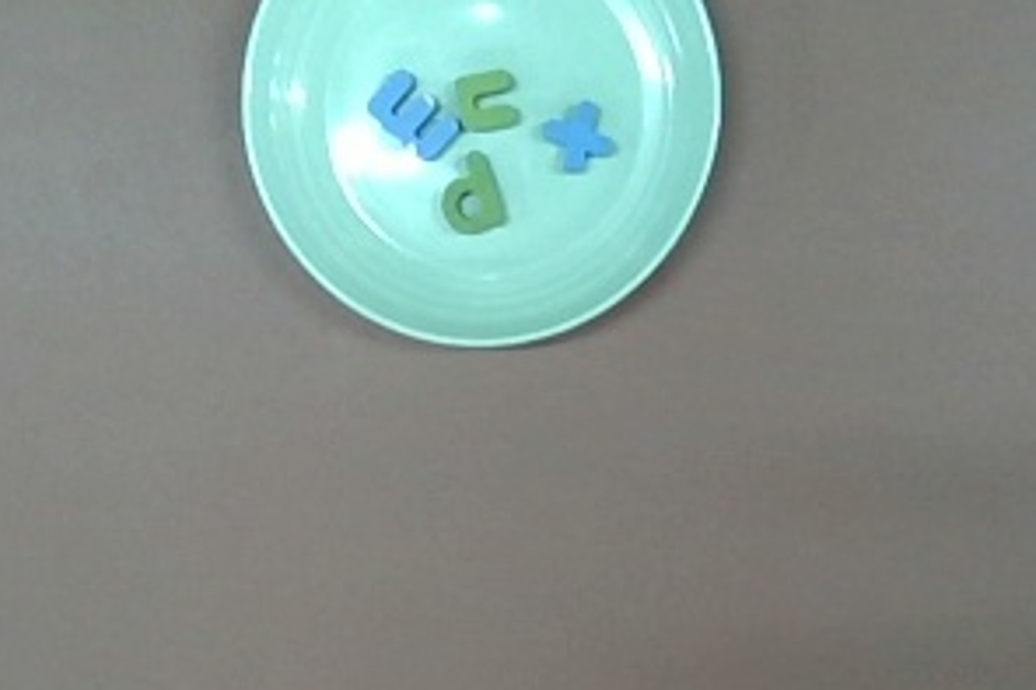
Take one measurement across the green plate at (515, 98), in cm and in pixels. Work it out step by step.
Physical size ≈ 20.0 cm
Opposite edges: (243, 98), (719, 98)
Size in pixels = 719 − 243 = 476 px
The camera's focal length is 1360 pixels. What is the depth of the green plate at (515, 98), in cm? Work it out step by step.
Depth = focal length × physical size / size in pixels = 1360 × 20.0 / 476 = 57.1 cm
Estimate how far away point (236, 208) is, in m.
0.600
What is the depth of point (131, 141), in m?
0.597
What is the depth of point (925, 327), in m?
0.596
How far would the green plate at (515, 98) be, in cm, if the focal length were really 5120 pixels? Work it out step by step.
Depth = focal length × physical size / size in pixels = 5120 × 20.0 / 476 = 215.1 cm
